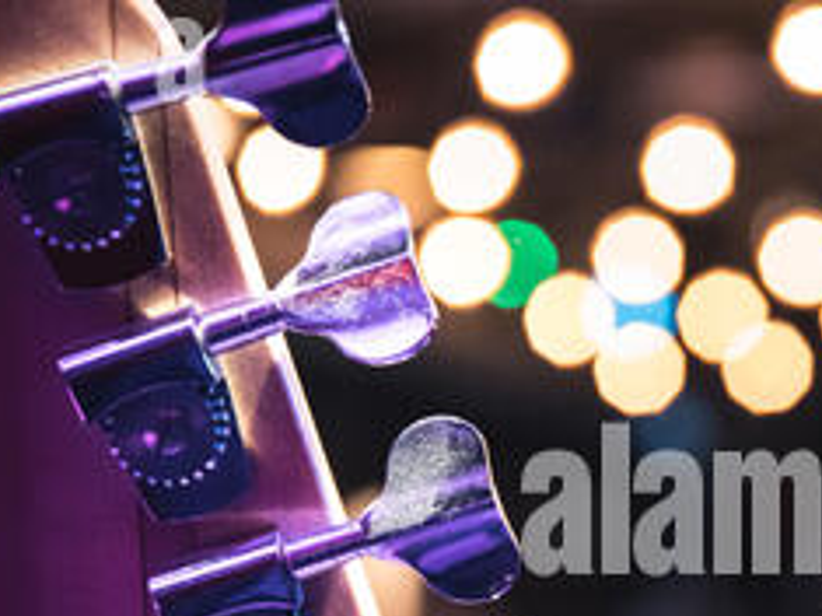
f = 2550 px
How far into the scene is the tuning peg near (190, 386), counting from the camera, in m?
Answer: 0.420 m.
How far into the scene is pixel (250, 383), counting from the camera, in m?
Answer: 0.439 m.
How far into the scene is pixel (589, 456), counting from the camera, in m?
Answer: 0.550 m.
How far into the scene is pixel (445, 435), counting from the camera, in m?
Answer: 0.428 m.
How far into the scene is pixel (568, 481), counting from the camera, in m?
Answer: 0.549 m.
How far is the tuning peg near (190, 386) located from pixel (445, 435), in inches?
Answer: 1.7 in.
